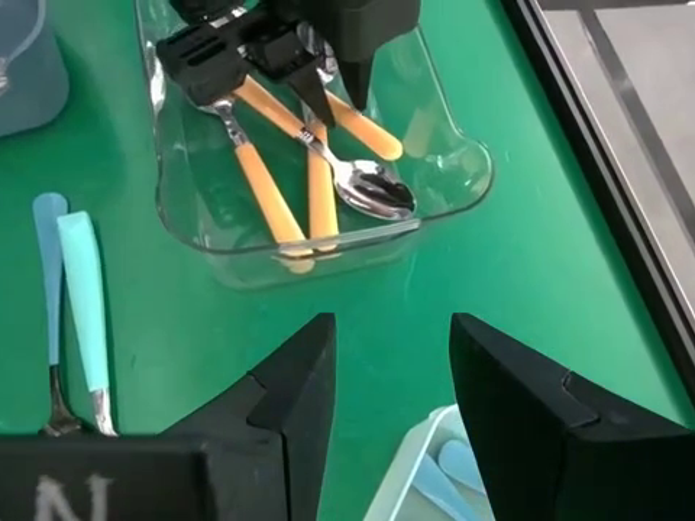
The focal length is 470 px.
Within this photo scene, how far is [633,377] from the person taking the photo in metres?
0.337

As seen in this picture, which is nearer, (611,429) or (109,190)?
(611,429)

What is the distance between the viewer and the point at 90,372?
26.8cm

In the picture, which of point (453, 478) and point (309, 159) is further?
point (309, 159)

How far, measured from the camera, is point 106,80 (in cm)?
34.2

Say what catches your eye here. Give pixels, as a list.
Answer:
- clear bin [456,188]

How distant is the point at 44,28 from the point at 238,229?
155 millimetres

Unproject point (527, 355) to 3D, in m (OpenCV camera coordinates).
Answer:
(0.032, 0.017, 0.082)

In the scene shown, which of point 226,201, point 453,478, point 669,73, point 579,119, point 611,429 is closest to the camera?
point 611,429

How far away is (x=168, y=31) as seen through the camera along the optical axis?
14.32 inches

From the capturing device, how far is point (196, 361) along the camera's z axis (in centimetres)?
29.0

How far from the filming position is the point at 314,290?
0.317 m

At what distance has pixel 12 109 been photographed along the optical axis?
28.9 cm

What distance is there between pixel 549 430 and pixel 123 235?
0.986 ft

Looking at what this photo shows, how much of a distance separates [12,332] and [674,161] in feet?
6.034

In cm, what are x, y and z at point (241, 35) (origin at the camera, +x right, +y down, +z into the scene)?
(-5.8, -12.3, 25.7)

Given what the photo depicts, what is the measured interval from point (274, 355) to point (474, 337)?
0.126ft

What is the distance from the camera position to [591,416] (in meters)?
0.062
